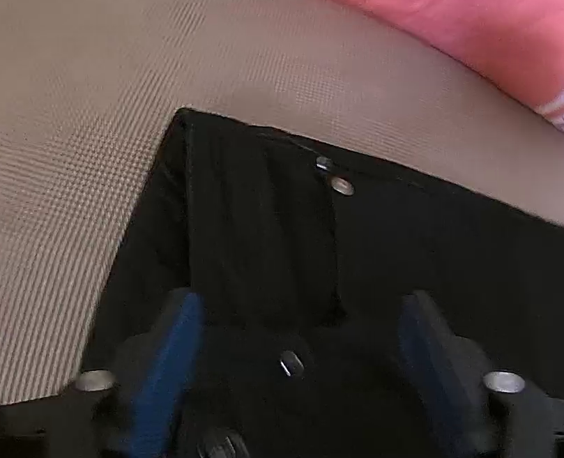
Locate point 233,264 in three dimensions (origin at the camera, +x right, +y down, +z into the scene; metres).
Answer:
(-0.022, 0.016, 0.193)

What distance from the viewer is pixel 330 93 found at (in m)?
0.279

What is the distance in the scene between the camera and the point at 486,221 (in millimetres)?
275

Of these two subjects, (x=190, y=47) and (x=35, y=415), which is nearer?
(x=35, y=415)

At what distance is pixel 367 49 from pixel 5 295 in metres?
0.298

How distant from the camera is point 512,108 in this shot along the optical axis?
362 millimetres

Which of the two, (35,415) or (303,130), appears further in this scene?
(303,130)

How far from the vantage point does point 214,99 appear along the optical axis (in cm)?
24.3

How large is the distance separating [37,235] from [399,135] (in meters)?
0.234

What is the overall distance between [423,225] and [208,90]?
15.3 centimetres

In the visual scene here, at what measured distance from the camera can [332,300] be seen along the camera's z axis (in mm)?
208

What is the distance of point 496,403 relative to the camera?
0.232 feet

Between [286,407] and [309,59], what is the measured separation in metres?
0.224

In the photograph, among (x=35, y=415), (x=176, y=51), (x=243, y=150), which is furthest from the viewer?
(x=176, y=51)

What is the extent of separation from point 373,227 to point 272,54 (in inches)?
5.36

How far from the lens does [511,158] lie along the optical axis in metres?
0.329

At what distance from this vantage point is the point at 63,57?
0.216 m

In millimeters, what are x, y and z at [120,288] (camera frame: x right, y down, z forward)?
(-71, 27, 180)

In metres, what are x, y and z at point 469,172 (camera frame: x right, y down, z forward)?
(0.141, -0.040, 0.300)

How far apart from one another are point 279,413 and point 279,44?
232mm

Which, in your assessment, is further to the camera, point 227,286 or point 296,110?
point 296,110

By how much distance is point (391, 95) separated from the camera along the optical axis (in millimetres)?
300

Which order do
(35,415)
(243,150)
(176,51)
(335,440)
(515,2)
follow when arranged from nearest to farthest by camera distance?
(35,415)
(335,440)
(243,150)
(176,51)
(515,2)
